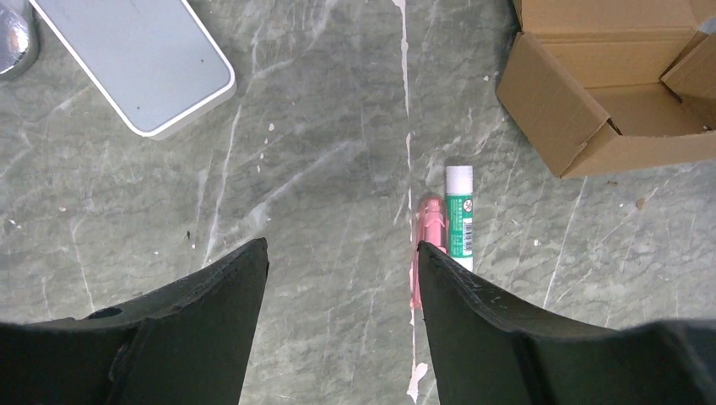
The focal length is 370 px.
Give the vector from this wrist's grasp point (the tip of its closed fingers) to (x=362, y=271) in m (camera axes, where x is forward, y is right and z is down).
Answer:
(0.125, 0.010, 0.032)

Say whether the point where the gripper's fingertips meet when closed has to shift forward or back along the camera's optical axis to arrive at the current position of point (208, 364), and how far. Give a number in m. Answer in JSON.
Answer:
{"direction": "back", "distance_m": 0.059}

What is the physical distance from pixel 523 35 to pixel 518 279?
0.19m

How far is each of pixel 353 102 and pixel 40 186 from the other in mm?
204

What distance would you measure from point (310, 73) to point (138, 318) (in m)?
0.22

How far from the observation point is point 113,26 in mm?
204

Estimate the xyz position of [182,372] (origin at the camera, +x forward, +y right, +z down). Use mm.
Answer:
(77, -37, 36)

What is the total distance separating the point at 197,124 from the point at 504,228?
24.8 cm

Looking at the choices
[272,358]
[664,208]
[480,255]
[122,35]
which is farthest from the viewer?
[664,208]

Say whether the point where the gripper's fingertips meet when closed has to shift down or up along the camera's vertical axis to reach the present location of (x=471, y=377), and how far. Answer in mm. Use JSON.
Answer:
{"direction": "down", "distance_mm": 21}

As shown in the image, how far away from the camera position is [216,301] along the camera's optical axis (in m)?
0.10

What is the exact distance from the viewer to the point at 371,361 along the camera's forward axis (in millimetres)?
280

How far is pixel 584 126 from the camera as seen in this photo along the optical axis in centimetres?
21.6

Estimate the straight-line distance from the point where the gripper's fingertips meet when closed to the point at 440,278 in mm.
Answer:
51

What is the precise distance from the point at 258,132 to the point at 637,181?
34.3cm

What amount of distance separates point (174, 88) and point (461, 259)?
225 millimetres

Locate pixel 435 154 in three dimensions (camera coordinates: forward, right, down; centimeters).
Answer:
(28.3, 6.1, -3.9)

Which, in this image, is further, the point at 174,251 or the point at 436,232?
the point at 436,232

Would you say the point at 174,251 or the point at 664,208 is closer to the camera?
the point at 174,251

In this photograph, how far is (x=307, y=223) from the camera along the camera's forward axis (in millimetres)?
261

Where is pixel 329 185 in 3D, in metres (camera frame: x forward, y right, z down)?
(0.264, -0.020, -0.014)

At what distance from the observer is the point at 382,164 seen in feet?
0.90

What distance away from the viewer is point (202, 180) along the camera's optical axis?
24.2 centimetres

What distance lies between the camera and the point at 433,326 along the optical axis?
0.386 feet

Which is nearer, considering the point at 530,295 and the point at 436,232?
the point at 436,232

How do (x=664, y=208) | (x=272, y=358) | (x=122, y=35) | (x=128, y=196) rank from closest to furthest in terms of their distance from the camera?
(x=122, y=35) → (x=128, y=196) → (x=272, y=358) → (x=664, y=208)

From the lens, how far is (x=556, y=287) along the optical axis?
1.053 feet
